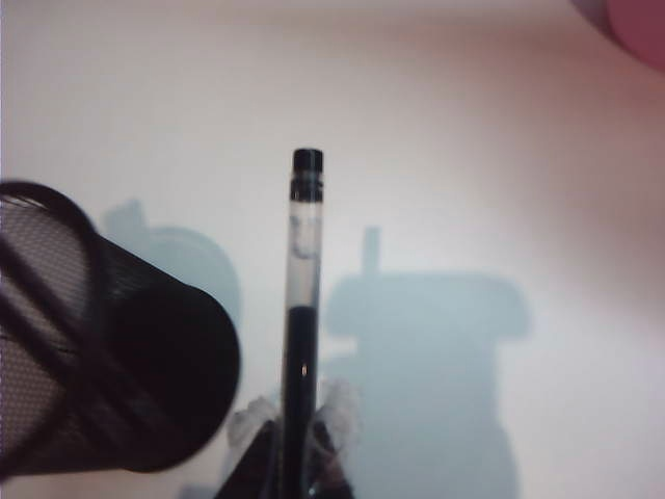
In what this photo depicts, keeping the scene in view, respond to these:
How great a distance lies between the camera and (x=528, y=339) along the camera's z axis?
192mm

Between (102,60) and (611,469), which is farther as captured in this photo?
(102,60)

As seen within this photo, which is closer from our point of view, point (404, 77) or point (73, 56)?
point (404, 77)

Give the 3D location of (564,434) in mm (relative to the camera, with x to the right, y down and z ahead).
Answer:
(85, 70, 178)

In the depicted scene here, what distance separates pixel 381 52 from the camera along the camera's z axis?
10.08 inches

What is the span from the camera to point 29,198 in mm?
146

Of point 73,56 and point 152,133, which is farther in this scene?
point 73,56

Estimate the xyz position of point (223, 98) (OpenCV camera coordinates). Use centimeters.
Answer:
(-6.5, -8.5, 27.0)

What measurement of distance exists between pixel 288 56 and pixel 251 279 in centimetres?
13.1

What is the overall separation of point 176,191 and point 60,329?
0.132m

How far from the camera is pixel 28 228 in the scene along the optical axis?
0.143 m

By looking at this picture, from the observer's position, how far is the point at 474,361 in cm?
19.3

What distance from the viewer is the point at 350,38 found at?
0.264m

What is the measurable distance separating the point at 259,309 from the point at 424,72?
5.79 inches

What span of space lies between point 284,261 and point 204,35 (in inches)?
6.30

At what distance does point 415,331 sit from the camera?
0.665ft

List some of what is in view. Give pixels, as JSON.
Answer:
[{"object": "basket", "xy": [105, 344]}]

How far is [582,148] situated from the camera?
213 mm
